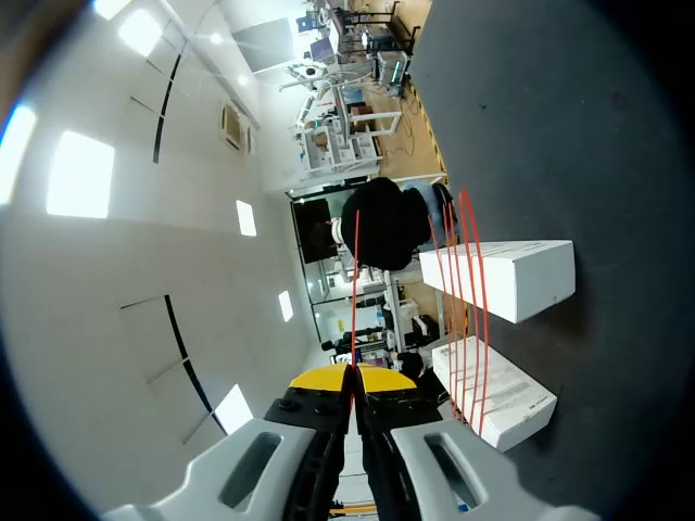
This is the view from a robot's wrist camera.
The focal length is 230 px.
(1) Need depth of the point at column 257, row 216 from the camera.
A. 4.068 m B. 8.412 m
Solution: A.
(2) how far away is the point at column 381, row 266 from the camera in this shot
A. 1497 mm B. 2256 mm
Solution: A.
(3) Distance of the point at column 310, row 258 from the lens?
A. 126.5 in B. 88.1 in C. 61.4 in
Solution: B.
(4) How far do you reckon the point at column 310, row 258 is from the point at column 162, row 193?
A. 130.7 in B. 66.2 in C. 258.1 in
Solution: B.
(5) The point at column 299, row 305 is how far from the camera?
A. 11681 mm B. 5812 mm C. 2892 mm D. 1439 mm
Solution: B.
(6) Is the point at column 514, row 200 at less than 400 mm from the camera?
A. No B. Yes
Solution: B.
